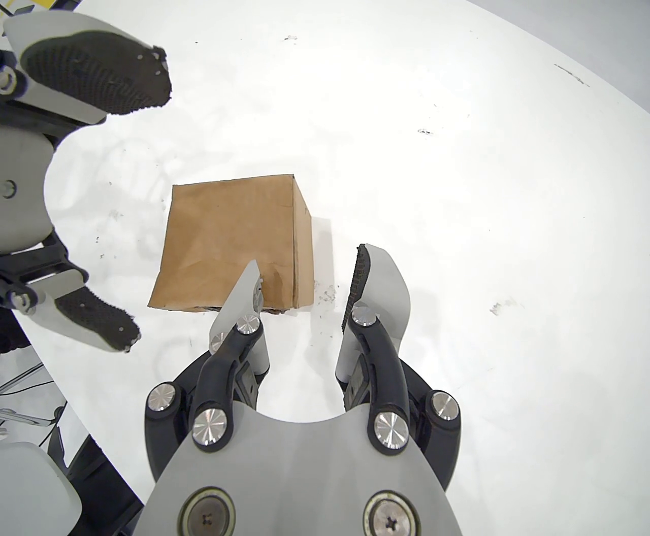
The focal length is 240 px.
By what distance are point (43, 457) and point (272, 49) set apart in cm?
57.6

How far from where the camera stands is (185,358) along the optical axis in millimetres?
232

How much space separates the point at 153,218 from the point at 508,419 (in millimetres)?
366

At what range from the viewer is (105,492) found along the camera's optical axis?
0.507m

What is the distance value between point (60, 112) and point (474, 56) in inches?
12.30

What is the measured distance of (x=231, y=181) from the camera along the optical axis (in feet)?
0.467

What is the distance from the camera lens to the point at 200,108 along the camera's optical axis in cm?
25.7

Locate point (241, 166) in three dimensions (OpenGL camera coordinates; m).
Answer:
(-0.062, 0.096, -0.240)

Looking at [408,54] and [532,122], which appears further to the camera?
[408,54]

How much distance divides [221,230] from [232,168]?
13.2cm

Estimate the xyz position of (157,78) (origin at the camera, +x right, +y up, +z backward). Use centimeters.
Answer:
(-6.4, 8.2, -10.3)

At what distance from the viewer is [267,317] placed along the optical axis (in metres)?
0.219

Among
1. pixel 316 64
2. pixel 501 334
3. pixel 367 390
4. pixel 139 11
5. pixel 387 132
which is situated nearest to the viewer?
pixel 367 390

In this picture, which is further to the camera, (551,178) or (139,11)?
(139,11)

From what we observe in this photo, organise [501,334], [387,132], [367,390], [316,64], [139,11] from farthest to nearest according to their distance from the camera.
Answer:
[139,11] → [316,64] → [387,132] → [501,334] → [367,390]

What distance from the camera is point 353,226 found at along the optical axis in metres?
0.212

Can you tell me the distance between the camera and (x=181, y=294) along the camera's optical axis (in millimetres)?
138

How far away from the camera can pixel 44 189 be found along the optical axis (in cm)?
29.6

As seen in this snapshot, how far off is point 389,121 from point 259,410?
28.4cm

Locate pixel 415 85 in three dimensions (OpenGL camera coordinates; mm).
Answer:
(104, 166, -213)

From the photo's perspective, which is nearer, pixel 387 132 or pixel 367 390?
pixel 367 390

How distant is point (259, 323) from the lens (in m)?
0.084

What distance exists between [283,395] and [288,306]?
125 millimetres
